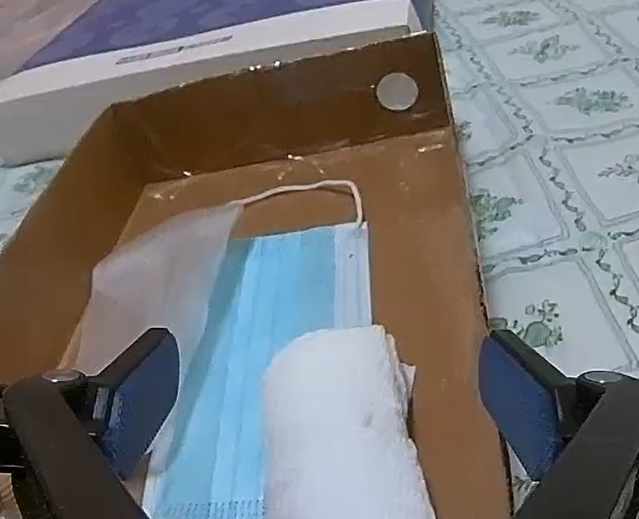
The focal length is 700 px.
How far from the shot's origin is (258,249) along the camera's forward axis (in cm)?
37.7

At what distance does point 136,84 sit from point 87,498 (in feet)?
1.53

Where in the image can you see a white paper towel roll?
[346, 429]

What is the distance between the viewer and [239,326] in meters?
0.33

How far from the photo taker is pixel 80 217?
0.39 meters

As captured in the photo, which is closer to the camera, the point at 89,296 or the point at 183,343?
the point at 183,343

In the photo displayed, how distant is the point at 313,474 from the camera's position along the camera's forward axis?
224 mm

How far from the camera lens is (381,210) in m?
0.38

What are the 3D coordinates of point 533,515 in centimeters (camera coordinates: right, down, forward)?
(2.1, 2.6, 6.6)

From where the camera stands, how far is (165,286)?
33.6 centimetres

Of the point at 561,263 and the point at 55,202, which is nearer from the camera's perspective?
the point at 561,263

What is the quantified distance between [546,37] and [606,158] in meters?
0.18

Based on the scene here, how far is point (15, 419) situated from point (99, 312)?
0.940 ft

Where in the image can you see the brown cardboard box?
(465, 220)

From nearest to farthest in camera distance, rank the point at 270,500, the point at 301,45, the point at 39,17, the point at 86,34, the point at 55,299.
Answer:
the point at 270,500, the point at 55,299, the point at 301,45, the point at 86,34, the point at 39,17

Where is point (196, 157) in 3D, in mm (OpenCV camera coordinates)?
(-80, -65, 455)

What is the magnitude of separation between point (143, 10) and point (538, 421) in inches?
24.32

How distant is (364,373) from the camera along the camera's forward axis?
259mm

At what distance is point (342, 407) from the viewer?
24.6 centimetres
